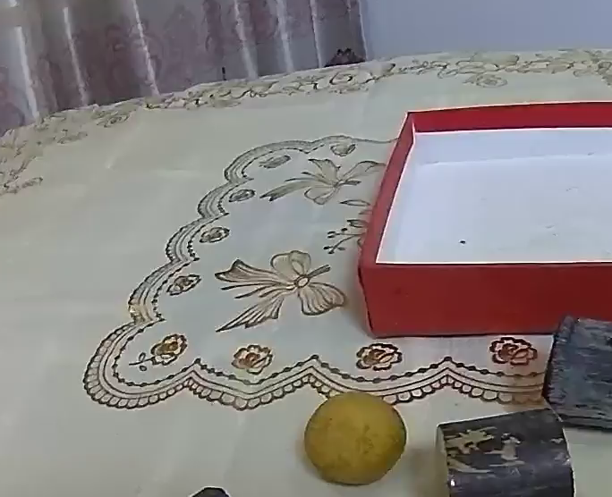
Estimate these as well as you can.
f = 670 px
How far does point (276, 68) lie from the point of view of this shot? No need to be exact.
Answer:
1.3 m
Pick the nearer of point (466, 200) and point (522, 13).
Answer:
point (466, 200)
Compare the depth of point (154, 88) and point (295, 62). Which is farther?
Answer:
point (295, 62)
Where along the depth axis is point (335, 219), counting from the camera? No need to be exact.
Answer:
0.4 m
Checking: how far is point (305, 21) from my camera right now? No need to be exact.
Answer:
1.4 m
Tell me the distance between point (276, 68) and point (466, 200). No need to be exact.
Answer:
1.0 m
